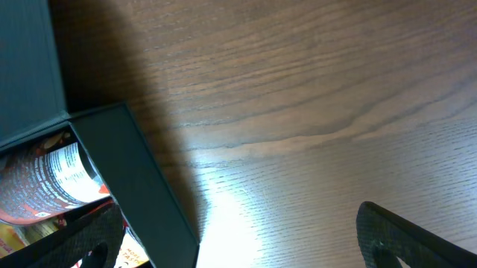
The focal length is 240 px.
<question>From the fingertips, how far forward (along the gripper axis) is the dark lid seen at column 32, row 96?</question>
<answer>8.7 cm more.</answer>
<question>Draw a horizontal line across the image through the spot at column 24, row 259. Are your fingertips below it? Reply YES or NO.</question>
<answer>NO.</answer>
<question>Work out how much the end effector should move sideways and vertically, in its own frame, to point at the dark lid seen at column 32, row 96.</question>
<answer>You'd move 14.1 cm to the left and 2.6 cm up.</answer>
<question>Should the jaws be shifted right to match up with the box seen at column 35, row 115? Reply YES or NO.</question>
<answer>NO</answer>
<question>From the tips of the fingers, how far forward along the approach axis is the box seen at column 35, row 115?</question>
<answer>7.9 cm or so.</answer>
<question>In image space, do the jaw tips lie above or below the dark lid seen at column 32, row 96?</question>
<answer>The jaw tips appear below the dark lid seen at column 32, row 96 in the picture.</answer>
